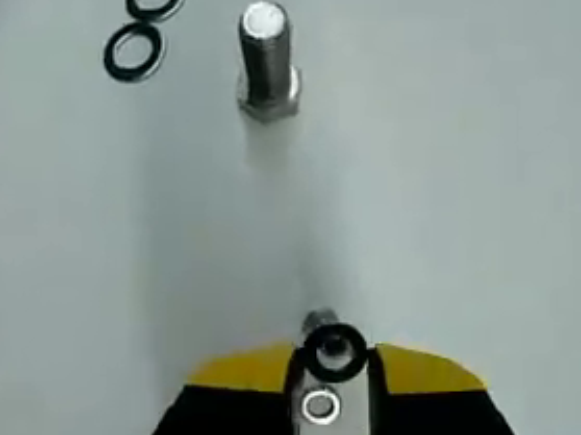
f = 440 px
* **depth at pixel [413, 261]:** 19.9 cm
* **pixel [267, 148] depth (from camera):** 20.6 cm
* **pixel [432, 65] distance to camera:** 21.2 cm
* **distance from camera to pixel [490, 242]:** 19.9 cm
* **lens-to-pixel [436, 286] distance:** 19.7 cm
